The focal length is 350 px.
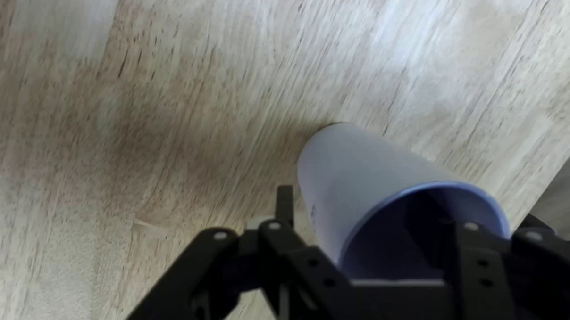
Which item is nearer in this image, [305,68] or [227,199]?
[305,68]

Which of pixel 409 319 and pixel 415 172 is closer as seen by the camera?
pixel 409 319

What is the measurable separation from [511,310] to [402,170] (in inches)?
3.29

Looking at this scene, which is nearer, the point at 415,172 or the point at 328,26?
the point at 415,172

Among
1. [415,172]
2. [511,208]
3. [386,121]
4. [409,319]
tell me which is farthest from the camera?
[511,208]

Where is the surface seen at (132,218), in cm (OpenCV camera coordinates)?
(-11.4, 4.4, 26.0)

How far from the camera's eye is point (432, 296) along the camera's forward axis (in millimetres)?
91

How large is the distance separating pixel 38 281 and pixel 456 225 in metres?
0.296

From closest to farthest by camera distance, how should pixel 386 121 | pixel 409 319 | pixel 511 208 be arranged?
pixel 409 319 → pixel 386 121 → pixel 511 208

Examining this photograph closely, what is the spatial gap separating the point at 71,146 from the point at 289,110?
150 millimetres

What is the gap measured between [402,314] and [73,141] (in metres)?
0.233

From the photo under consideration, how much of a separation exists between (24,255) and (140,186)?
0.333ft

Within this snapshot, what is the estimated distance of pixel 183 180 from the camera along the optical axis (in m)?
0.256

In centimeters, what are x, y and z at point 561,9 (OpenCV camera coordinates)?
(20.5, -11.2, 25.6)

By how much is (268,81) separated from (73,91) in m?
0.126

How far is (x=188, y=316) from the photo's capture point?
0.083 metres

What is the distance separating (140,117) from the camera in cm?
23.6

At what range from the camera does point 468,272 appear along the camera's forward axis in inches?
3.59

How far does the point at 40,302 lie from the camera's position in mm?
273

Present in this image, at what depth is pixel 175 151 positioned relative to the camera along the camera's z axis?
0.248m

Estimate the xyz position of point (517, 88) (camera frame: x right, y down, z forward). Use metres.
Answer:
(0.185, -0.057, 0.274)

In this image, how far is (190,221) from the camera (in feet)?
0.881

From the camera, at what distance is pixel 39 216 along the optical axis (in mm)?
249
